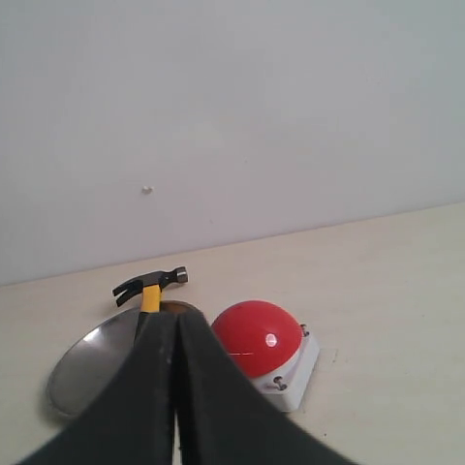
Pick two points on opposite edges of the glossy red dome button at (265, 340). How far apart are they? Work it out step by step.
True size ~ 6.7 cm
Endpoints: (237, 303), (283, 364)
Apparent size = sqrt((283 - 237)**2 + (364 - 303)**2) = 76 px
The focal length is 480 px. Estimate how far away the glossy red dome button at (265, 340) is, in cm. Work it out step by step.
Depth = focal length * true size / apparent size = 480 * 6.7 / 76 = 42.3 cm
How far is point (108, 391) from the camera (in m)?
0.080
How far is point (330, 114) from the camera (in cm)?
60.4
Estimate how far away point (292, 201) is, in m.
0.679
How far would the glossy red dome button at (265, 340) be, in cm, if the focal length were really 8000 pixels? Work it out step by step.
Depth = focal length * true size / apparent size = 8000 * 6.7 / 76 = 705.3 cm
